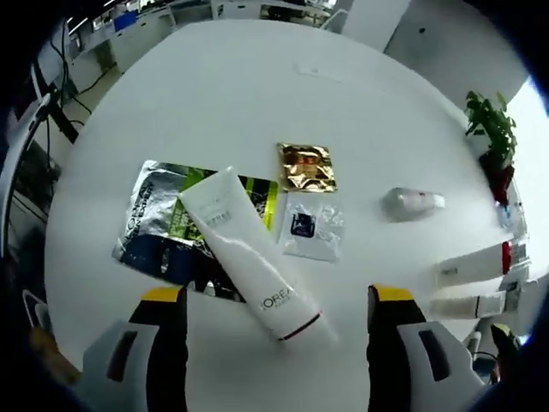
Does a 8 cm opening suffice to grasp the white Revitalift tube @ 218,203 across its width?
yes

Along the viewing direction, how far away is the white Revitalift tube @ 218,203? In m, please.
0.156 m

